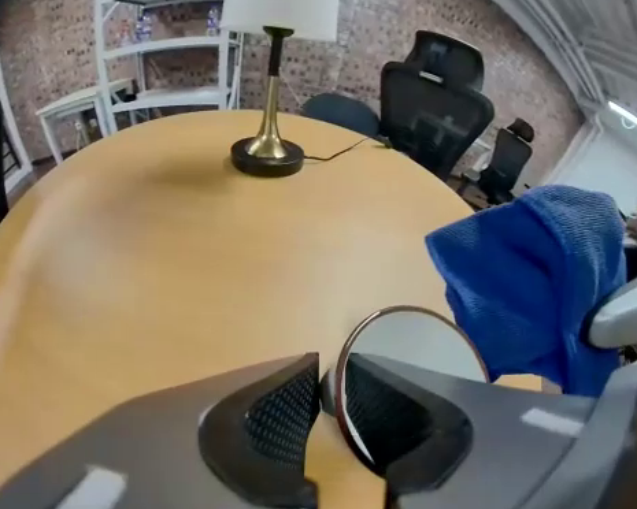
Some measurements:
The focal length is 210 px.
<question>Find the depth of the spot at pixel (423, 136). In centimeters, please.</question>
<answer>77.6 centimeters</answer>
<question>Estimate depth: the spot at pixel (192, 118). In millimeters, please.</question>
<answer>480 millimeters</answer>
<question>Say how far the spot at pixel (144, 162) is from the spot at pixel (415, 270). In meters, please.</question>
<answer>0.486 meters</answer>
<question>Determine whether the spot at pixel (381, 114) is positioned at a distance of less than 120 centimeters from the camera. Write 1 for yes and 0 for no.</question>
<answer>1</answer>
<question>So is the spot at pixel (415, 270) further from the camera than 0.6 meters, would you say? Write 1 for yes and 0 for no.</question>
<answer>0</answer>
